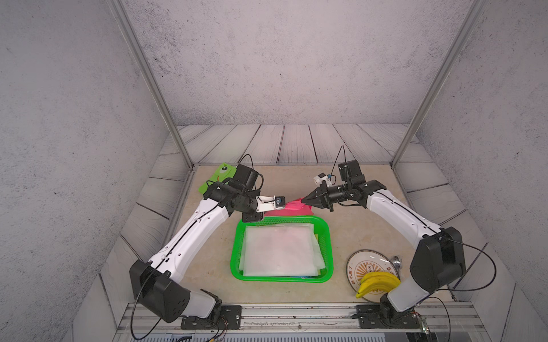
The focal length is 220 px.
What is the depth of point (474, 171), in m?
0.751
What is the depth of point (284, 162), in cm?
126.7
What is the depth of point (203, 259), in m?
0.899
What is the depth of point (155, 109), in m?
0.952
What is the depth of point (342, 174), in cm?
70.3
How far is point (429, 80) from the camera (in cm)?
91.2
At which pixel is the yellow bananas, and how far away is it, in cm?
(373, 282), 75.3 cm
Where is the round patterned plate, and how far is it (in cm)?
(361, 263), 86.5 cm
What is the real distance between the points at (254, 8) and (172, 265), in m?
0.819
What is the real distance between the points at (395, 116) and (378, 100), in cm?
14.1
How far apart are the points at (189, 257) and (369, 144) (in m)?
1.059
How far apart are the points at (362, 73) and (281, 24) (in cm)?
37.6
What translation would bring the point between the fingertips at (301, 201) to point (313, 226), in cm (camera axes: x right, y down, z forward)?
6.1, 11.4, 12.2
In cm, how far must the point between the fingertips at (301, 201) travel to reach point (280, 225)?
18.7
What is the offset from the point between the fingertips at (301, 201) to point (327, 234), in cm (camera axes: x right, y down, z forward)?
11.0, 14.0, 8.9
